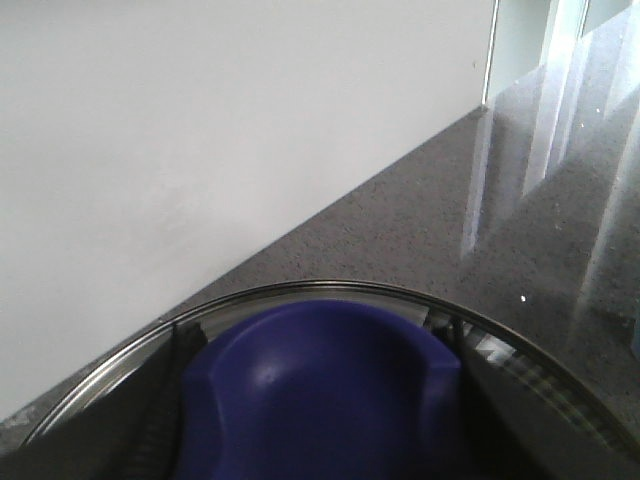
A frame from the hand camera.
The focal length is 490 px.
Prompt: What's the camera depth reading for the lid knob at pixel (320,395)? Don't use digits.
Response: nine centimetres

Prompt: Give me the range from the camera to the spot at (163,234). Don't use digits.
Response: thirty-seven centimetres

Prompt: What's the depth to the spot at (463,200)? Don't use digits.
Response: forty-nine centimetres

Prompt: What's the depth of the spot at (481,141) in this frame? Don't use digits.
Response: fifty-eight centimetres

